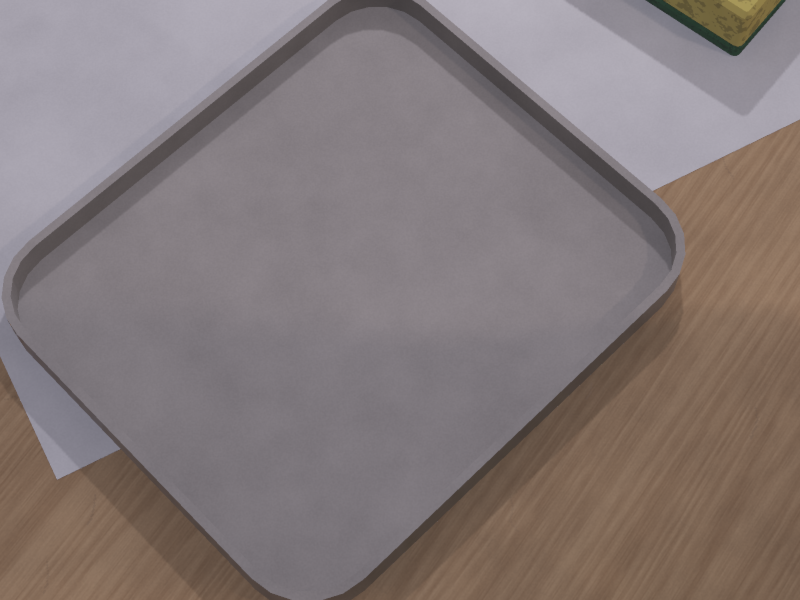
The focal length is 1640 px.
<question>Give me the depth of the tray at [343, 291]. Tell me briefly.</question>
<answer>Looks like 61.7 cm.</answer>
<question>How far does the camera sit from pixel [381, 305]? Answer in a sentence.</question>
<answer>It's 61.4 cm away.</answer>
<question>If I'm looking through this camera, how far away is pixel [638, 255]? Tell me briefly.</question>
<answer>62.2 cm, roughly.</answer>
